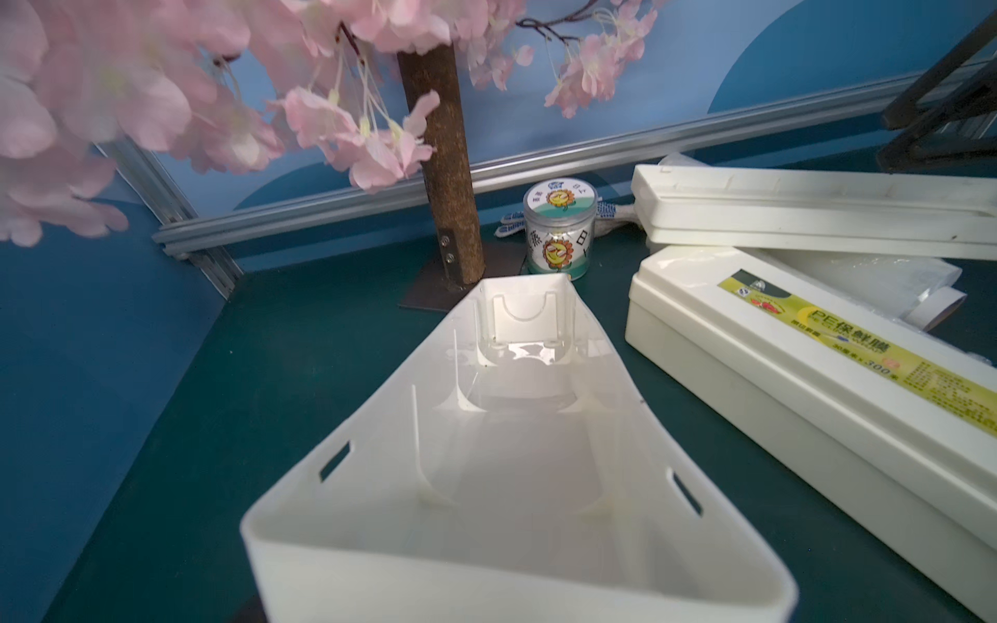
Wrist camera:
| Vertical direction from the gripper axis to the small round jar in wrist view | up |
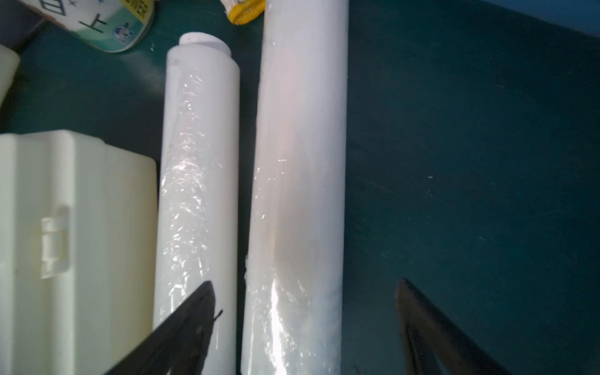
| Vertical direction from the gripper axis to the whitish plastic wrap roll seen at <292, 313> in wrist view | down |
